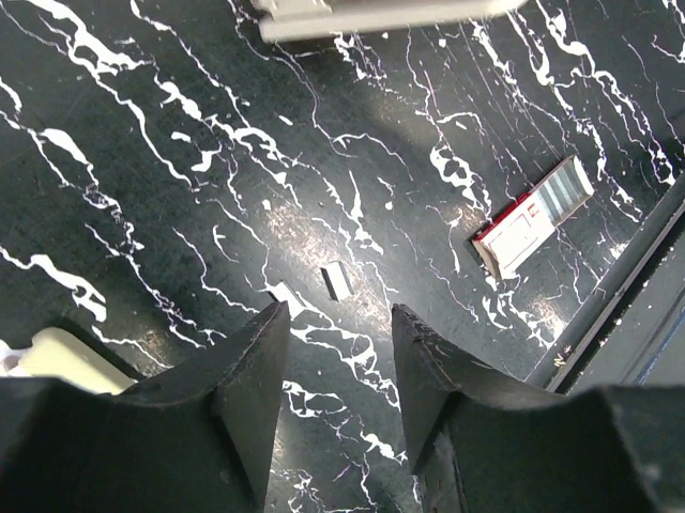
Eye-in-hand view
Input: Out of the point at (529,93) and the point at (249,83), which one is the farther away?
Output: The point at (529,93).
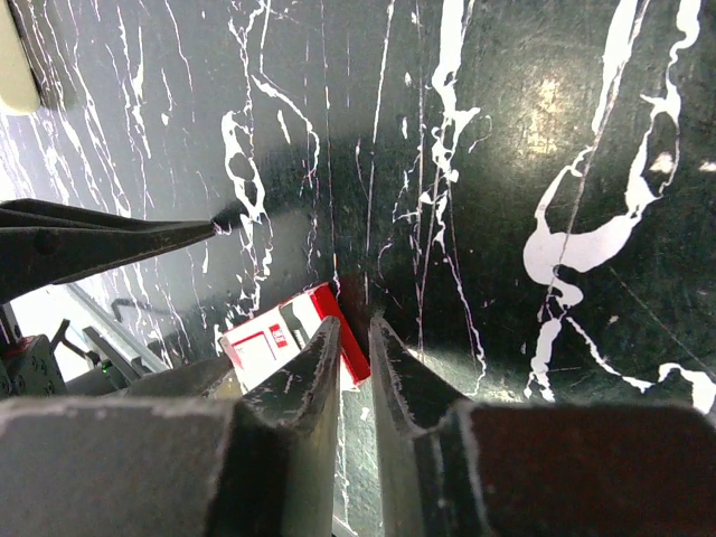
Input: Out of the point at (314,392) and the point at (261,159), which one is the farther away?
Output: The point at (261,159).
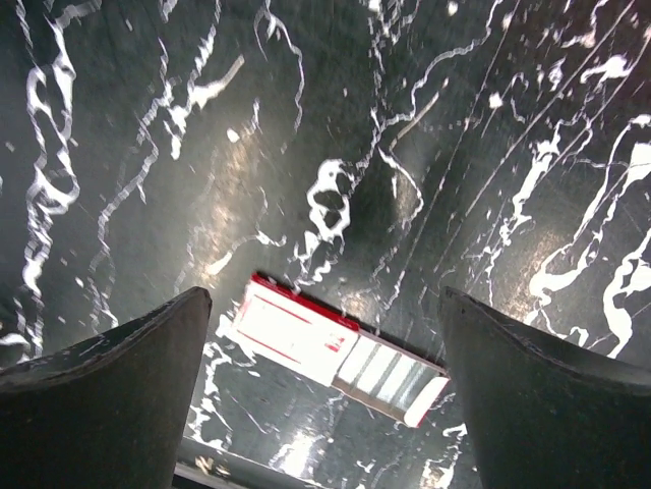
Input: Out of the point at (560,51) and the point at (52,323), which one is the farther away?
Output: The point at (52,323).
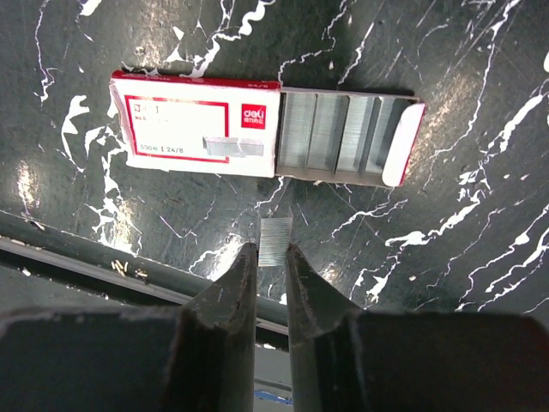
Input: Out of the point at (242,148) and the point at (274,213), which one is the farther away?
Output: The point at (274,213).
